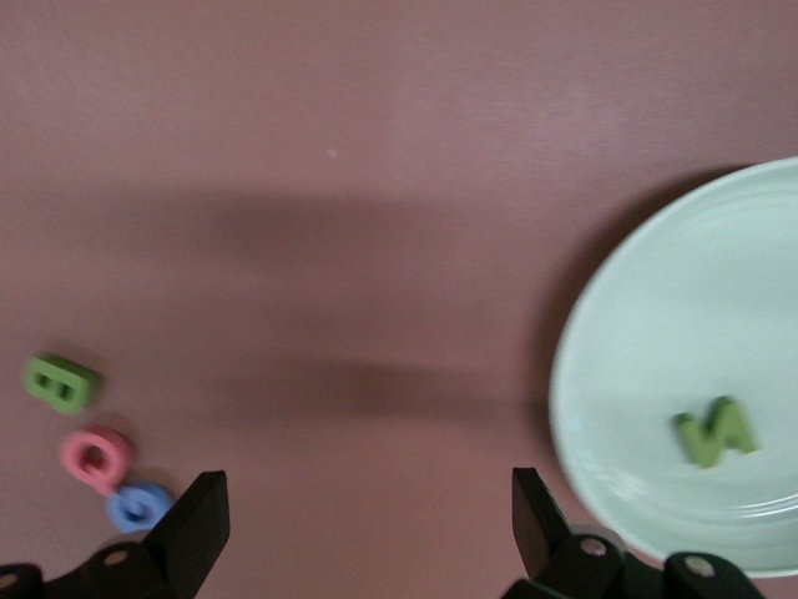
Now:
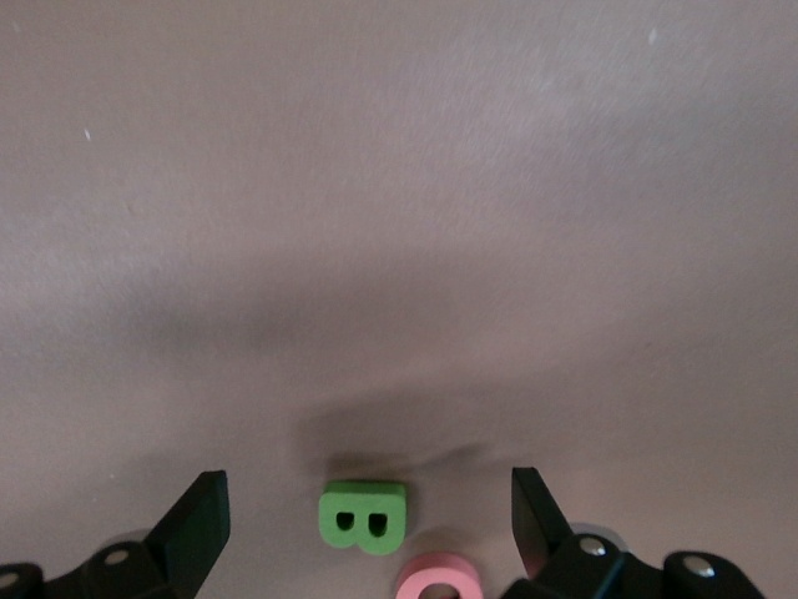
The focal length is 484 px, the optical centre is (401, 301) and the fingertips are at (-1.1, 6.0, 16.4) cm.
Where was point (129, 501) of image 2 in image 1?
out of view
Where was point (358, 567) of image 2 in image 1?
[51, 416]
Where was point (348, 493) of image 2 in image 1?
[51, 364]
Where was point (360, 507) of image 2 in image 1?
[56, 376]
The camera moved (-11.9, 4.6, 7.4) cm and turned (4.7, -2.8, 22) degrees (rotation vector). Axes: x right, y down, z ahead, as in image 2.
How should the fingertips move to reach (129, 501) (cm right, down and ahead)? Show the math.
Same point in image 1: out of view, so can't triangulate
Depth by eye ≈ 17.9 cm
Right of the camera ≈ -10.2 cm
Down from the camera ≈ 7.5 cm
From the fingertips = (right, down, depth) - fingertips = (-10.2, 7.5, 17.9) - (-1.1, 6.0, 16.4) = (-9.1, 1.5, 1.5) cm
Would the fingertips close on that exact spot? no
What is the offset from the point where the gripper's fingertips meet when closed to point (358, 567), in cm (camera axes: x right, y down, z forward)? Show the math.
Same point in image 1: (51, 416)
Lens distortion: small
Without the rotation = (51, 416) rotated by (-4.7, 2.8, -22) degrees = (150, 574)
Shift in x = 150 - 358 = -208 px
Pixels from centre = 150 - 401 = -251 px
Depth = (focal length * move right - pixels from centre * move ahead) / shift = (484 * (-11.9) - (-251) * 7.4) / (-208) = (-5759.6 - (-1857.4)) / (-208) = -3902.2 / (-208) = 18.8 cm
Right of the camera = (x - centre x) * depth / focal length = (358 - 401) * 18.8 / 484 = -1.7 cm
Down from the camera = (y - centre y) * depth / focal length = (567 - 301) * 18.8 / 484 = 10.3 cm
From the fingertips = (right, down, depth) - fingertips = (-1.7, 10.3, 18.8) - (-1.1, 6.0, 16.4) = (-0.6, 4.3, 2.4) cm
Would the fingertips close on that exact spot? no
